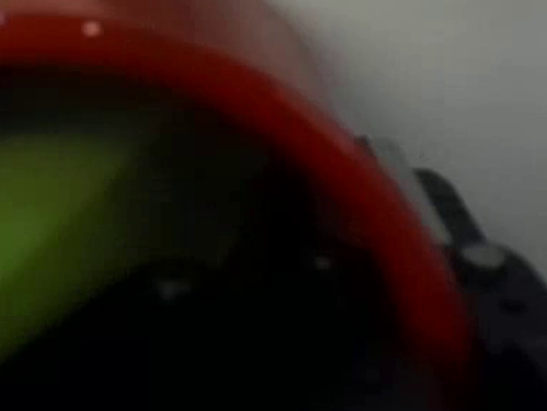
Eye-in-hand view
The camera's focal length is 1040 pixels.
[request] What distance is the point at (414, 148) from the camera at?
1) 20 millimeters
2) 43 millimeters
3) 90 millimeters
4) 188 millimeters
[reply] 4) 188 millimeters
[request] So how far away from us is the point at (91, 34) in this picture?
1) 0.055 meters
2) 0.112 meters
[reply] 2) 0.112 meters
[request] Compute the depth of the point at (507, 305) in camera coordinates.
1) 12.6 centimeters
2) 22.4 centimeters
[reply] 1) 12.6 centimeters
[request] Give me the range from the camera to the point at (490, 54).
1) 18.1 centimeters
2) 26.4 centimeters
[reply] 1) 18.1 centimeters
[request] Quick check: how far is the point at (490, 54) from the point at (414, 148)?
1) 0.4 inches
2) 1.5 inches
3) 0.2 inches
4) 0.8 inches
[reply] 4) 0.8 inches
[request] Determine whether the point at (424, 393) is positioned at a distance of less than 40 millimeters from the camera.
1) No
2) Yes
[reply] 1) No
